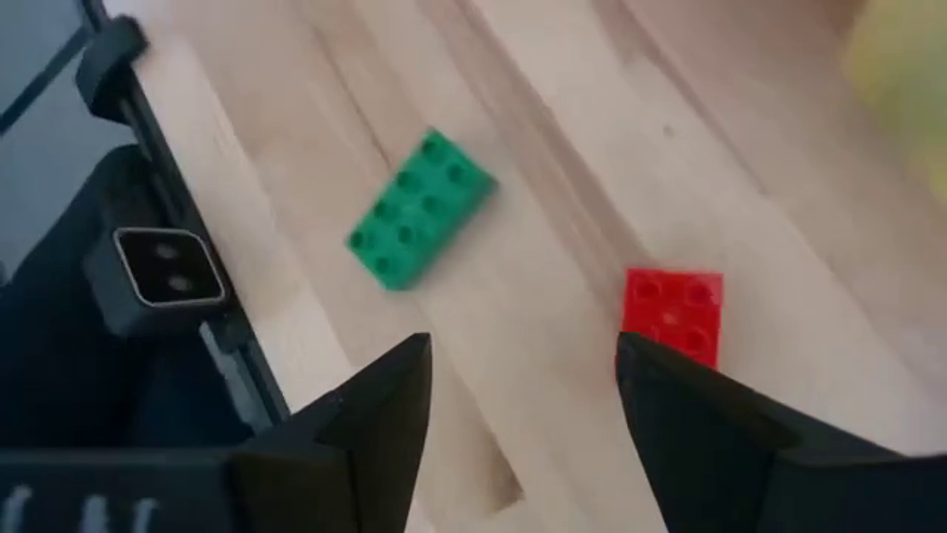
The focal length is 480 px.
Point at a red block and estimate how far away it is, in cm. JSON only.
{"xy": [672, 298], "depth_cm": 16.6}
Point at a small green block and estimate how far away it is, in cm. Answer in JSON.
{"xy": [435, 193], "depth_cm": 19.8}
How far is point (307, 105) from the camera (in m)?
0.240
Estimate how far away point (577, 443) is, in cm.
19.1
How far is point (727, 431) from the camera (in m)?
0.065
